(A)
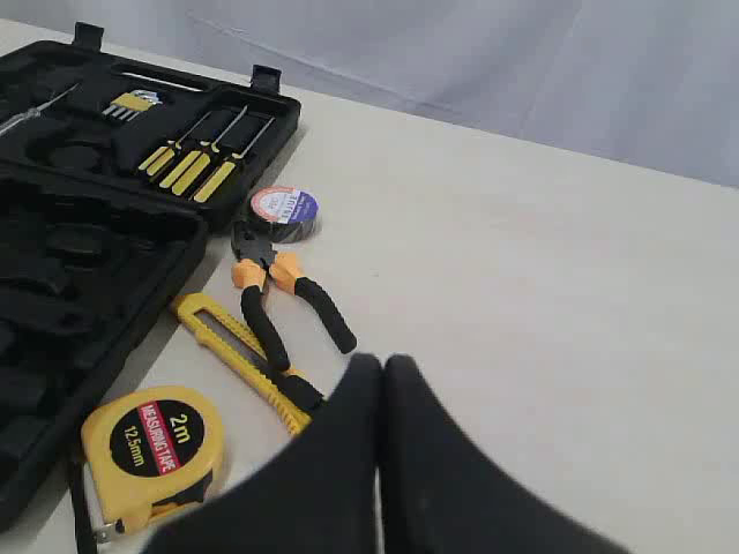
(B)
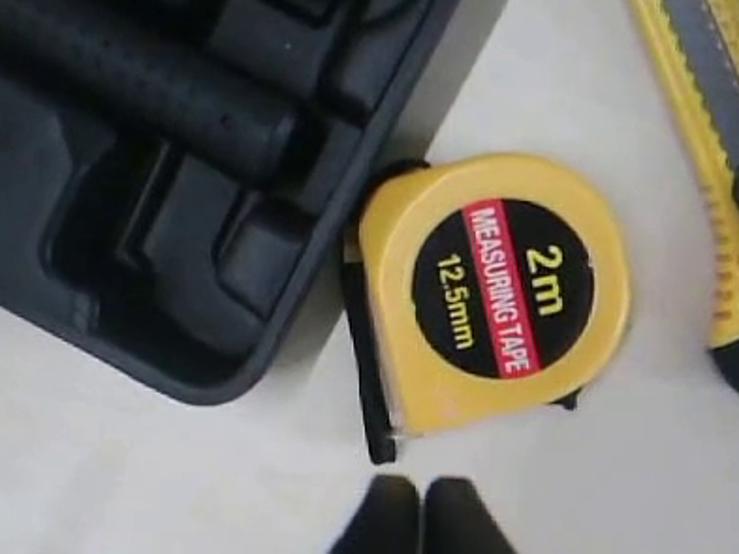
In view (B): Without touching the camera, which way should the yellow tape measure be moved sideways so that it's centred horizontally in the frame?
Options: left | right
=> left
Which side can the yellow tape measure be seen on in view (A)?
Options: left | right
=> left
